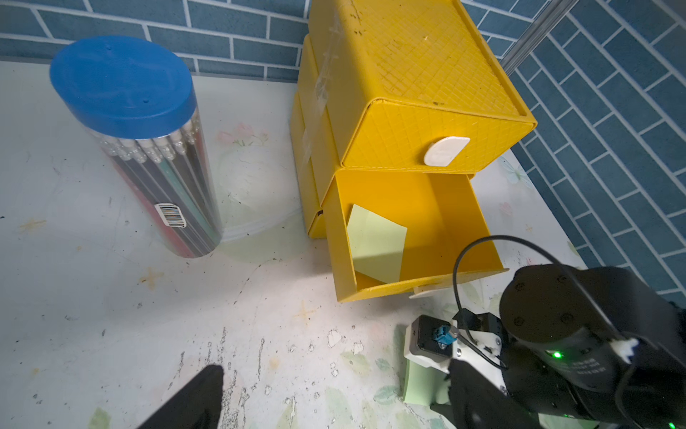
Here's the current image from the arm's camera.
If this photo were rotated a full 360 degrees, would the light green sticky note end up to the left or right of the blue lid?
Right
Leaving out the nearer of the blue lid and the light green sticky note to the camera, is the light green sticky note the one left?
Yes
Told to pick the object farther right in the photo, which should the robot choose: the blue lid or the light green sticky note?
The light green sticky note
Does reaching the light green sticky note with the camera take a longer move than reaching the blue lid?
Yes
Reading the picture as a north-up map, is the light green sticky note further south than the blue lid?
Yes
